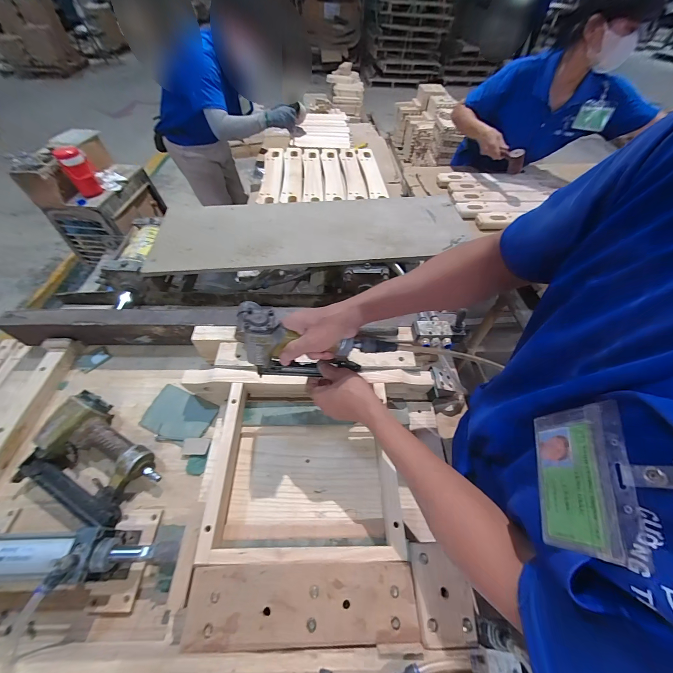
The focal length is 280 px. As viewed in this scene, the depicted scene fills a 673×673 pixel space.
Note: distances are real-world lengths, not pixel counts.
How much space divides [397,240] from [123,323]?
667 mm

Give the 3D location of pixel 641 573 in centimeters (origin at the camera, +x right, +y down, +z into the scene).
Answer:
(18.2, 14.2, 17.0)

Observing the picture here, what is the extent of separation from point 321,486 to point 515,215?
1.063 meters

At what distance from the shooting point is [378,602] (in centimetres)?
36.2

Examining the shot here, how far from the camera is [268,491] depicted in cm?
47.9

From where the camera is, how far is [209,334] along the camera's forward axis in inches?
23.25

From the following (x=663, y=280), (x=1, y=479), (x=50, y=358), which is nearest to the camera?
(x=663, y=280)

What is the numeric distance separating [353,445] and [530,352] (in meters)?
0.336

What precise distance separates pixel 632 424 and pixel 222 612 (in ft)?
1.532

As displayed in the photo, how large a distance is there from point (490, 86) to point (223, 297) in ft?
3.869

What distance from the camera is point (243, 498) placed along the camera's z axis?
47.1 centimetres

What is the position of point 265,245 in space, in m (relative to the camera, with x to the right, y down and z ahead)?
(-0.180, -0.232, 0.722)

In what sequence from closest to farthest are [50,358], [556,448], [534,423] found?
1. [556,448]
2. [534,423]
3. [50,358]

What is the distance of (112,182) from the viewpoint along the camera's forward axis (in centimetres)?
165.7

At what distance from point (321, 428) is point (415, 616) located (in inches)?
11.21

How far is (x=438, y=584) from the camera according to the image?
366 millimetres

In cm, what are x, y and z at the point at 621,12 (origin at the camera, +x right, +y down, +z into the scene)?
(78.0, -88.8, 77.8)

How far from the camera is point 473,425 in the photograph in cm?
42.4

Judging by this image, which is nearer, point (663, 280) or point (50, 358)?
point (663, 280)

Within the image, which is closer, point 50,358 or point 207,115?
point 50,358

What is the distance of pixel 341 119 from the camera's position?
61.03 inches

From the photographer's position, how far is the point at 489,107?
1044 millimetres

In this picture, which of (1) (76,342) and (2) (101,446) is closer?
(2) (101,446)
